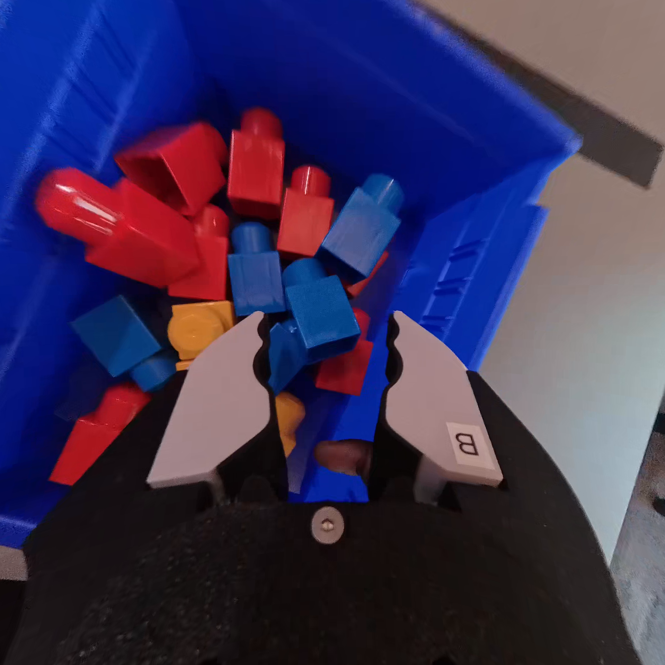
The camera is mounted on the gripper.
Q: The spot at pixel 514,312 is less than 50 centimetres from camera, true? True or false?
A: true
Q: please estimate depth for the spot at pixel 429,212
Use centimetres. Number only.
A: 21.1
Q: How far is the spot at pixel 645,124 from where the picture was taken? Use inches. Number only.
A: 10.2
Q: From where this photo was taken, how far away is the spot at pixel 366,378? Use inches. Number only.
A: 7.9
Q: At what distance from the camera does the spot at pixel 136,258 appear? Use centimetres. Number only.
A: 13.6
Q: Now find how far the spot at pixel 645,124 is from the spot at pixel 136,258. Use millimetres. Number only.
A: 435
